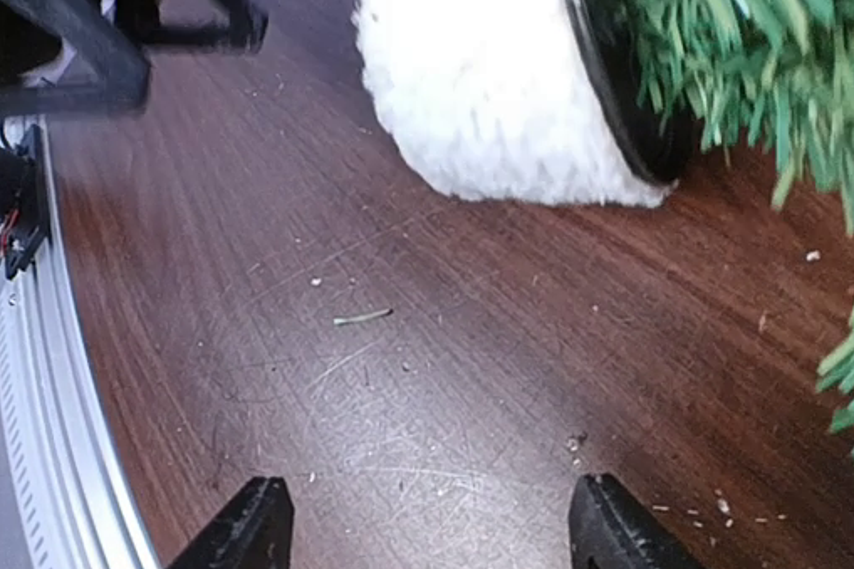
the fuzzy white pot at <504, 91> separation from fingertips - 8.6 cm
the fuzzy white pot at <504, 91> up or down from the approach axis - up
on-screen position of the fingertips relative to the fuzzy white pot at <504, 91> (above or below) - below
